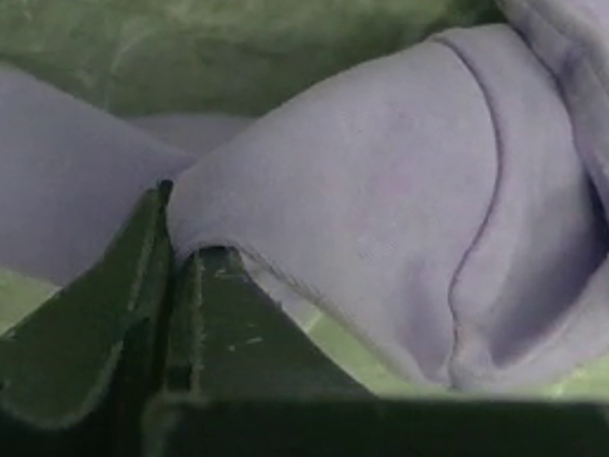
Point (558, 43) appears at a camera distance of 22 cm.
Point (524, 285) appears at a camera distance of 21 cm.
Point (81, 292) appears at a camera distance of 10 cm.
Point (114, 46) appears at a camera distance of 23 cm.
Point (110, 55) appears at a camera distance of 23 cm.
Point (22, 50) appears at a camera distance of 22 cm.
